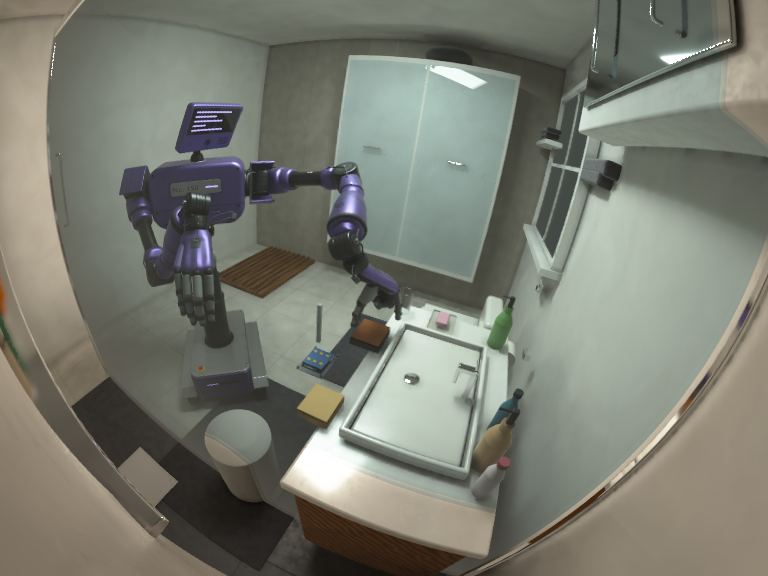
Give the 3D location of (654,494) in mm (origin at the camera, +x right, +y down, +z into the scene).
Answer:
(520, 397, 334)

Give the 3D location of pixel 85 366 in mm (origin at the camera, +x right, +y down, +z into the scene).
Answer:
(-2309, 607, 1547)

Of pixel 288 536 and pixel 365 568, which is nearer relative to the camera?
pixel 365 568

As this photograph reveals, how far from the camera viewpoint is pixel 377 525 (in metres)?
0.59

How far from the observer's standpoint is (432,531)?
1.917 feet

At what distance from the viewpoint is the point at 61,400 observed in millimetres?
177

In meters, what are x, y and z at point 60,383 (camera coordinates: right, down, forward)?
(-2.417, 0.714, 1.320)

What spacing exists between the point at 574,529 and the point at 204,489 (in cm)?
160.1

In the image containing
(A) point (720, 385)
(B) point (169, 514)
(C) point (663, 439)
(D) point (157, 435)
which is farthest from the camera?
(D) point (157, 435)

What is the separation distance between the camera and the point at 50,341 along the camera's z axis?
140.5 centimetres

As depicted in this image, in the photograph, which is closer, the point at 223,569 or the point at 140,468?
the point at 223,569

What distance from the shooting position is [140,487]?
102.0 centimetres

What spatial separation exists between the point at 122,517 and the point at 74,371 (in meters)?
2.67

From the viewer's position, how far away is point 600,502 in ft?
1.61

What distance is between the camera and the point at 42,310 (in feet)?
4.31

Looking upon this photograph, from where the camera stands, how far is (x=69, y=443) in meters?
0.15

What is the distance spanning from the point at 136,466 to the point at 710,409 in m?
2.23

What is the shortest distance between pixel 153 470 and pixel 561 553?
1.84m

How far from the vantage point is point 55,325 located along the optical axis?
144.8 cm

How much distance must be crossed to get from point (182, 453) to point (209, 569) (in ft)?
5.07

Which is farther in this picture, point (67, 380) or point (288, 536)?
point (67, 380)

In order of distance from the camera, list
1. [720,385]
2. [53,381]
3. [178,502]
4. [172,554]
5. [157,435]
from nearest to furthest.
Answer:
1. [172,554]
2. [53,381]
3. [720,385]
4. [178,502]
5. [157,435]

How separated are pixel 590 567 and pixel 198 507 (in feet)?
5.27
